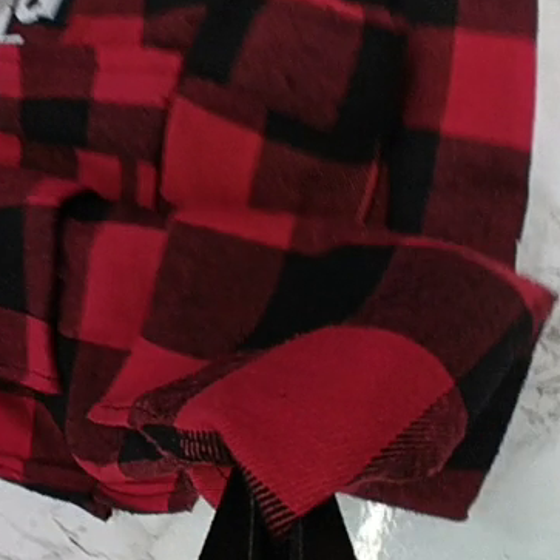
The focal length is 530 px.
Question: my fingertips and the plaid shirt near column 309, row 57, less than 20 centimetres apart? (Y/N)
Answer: Y

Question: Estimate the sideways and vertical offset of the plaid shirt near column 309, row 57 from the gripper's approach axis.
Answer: right 1.6 centimetres / up 6.3 centimetres

